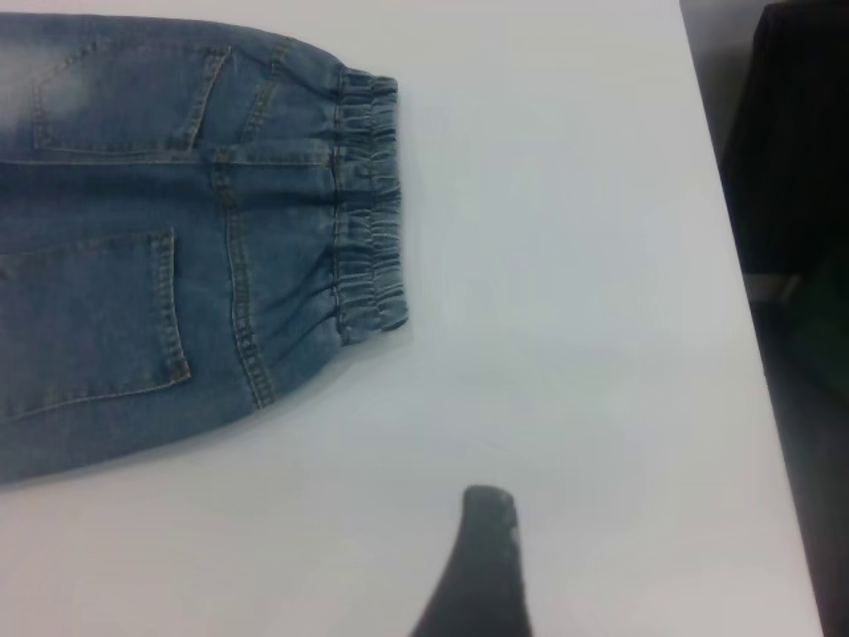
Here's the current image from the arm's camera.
Would you mind estimating how wide the elastic waistband is?
4.0 cm.
Where along the depth axis is the back pocket at (89, 332), counting from the camera?
47.1 cm.
What's the depth of the elastic waistband in this frame?
49.6 cm.
